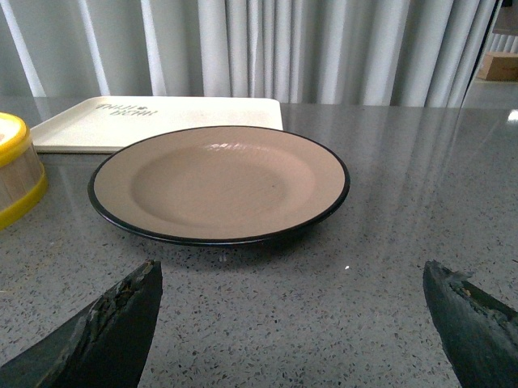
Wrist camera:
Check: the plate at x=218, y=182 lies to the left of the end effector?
yes
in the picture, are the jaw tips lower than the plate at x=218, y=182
Yes.
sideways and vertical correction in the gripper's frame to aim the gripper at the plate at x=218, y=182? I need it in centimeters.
The gripper should go 5.1 cm left and 8.3 cm down.
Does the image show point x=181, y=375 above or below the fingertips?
In the image, point x=181, y=375 is below the fingertips.
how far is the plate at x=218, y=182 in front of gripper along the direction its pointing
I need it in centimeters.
Looks like 22.0 cm.
